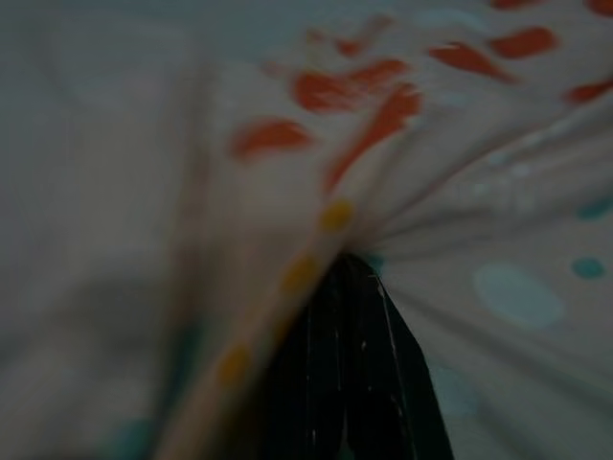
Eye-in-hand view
Pick the nearer of the point at (439, 326) and the point at (296, 99). Answer: point at (439, 326)
The point at (391, 235) — depth (cm)? Just the number. Answer: 10.6
How much distance separates the camera from the point at (375, 328) (cm)? Just the number. Answer: 7.4
Depth to the point at (333, 364), please. Use cm. Just the number. Answer: 7.1
dist the point at (296, 99) to the point at (391, 235) (cm)? Just the number. Answer: 5.9
please estimate depth for the point at (488, 156)
Use cm. Just the number. Answer: 10.9
please estimate depth for the point at (456, 150)
Use cm. Just the number. Answer: 10.8
